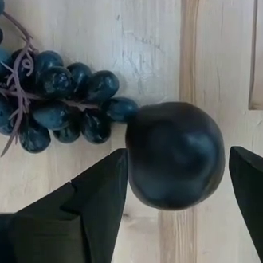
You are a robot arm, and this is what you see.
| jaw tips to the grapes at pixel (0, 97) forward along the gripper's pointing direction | 3.1 centimeters |
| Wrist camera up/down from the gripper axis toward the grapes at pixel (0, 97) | Up |
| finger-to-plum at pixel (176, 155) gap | 1.0 centimeters |
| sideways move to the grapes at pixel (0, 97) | Left: 9.2 centimeters |
